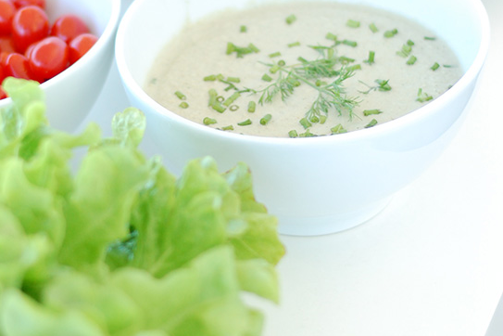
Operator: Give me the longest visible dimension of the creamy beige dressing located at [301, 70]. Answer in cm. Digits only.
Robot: 15.9
